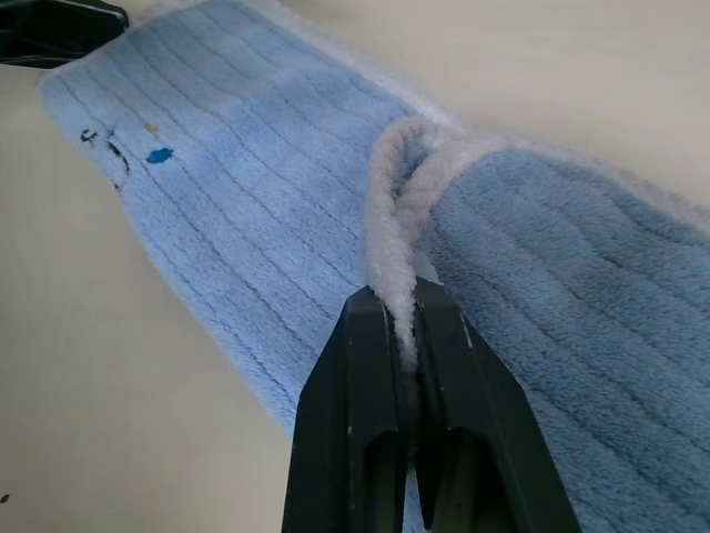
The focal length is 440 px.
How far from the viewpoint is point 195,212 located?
133 millimetres

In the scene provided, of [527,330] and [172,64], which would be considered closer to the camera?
[527,330]

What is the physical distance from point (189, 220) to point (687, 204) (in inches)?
5.28

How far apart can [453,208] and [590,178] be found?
0.037 meters

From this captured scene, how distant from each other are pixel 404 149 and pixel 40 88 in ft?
0.549

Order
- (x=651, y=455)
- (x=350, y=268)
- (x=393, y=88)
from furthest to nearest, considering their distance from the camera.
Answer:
(x=393, y=88) → (x=350, y=268) → (x=651, y=455)

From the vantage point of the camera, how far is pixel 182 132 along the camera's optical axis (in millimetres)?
151

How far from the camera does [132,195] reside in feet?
0.465

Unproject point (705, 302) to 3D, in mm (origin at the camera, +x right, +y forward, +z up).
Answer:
(75, 91, -8)

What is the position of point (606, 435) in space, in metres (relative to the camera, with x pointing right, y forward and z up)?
(0.048, 0.081, -0.032)

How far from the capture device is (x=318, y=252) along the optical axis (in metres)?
0.117

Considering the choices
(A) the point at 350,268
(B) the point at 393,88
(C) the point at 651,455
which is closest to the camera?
(C) the point at 651,455

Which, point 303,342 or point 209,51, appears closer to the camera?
point 303,342

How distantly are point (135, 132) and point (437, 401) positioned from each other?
0.149 metres

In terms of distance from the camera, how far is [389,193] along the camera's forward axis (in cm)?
11.2

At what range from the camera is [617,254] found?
0.331 ft

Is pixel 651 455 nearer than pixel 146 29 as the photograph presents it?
Yes

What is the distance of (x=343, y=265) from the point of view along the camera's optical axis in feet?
0.369

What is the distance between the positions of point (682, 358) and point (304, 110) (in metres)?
0.129

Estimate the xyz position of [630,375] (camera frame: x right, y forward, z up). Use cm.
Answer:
(5.6, 8.6, -2.2)

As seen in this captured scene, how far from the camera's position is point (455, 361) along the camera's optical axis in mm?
65

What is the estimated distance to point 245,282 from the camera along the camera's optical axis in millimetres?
117

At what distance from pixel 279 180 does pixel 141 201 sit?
0.046m
